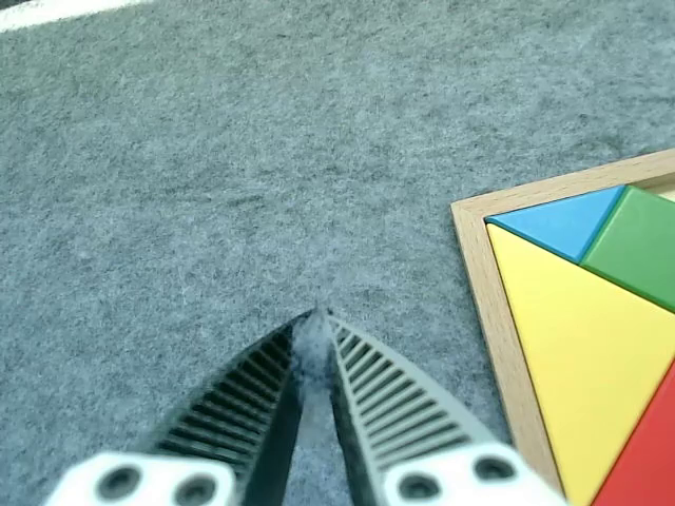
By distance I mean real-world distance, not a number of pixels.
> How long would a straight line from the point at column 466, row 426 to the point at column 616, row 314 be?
About 9.4 centimeters.
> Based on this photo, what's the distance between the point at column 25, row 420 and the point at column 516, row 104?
Roughly 24.5 centimeters in a straight line.
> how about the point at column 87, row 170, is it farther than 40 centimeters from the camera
no
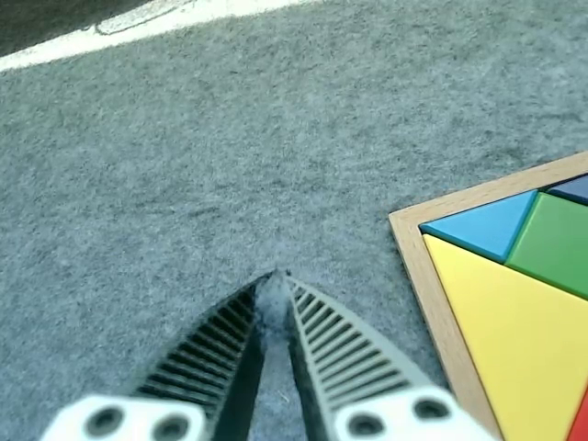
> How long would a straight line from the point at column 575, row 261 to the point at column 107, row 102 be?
About 28.4 centimeters.
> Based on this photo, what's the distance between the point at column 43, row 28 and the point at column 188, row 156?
Roughly 24.1 centimeters in a straight line.
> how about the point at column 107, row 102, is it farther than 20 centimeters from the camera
yes
